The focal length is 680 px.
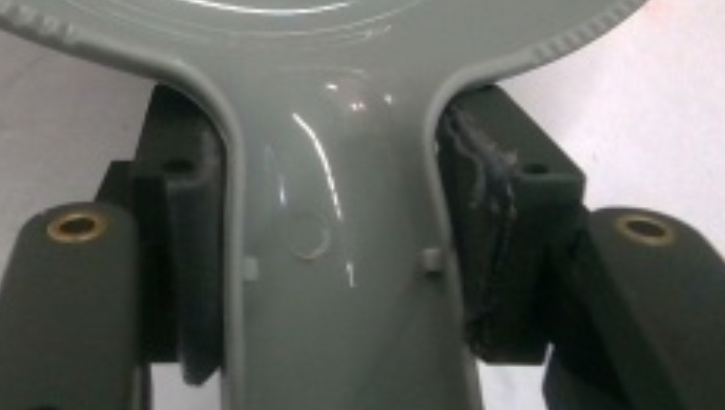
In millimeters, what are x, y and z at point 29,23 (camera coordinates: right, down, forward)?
(-42, -23, 81)

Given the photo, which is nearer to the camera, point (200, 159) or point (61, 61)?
point (200, 159)

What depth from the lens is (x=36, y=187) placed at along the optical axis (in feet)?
0.489

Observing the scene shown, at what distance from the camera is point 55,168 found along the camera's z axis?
152 millimetres

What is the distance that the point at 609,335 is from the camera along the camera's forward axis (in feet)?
0.243

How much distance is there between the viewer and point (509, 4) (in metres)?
0.123

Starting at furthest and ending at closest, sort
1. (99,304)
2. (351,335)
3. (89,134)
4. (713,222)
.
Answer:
(713,222) → (89,134) → (351,335) → (99,304)

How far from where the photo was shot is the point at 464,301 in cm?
9.2

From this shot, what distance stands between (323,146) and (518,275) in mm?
31

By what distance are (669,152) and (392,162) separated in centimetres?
14.8

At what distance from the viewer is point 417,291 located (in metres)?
0.090

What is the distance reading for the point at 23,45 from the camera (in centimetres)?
15.9

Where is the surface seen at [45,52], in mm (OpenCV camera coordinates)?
(-79, -38, 161)

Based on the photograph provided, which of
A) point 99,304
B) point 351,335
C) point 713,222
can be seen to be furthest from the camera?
point 713,222

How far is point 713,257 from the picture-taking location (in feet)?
0.262

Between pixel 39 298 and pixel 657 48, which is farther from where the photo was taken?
pixel 657 48

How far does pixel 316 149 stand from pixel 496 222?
26mm

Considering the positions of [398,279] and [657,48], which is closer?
[398,279]

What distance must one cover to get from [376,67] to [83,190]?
84mm

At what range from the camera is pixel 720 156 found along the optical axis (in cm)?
22.3

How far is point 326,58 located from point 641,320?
59 millimetres

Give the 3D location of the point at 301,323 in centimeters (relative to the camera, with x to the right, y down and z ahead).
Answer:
(-0.8, 1.5, 8.7)
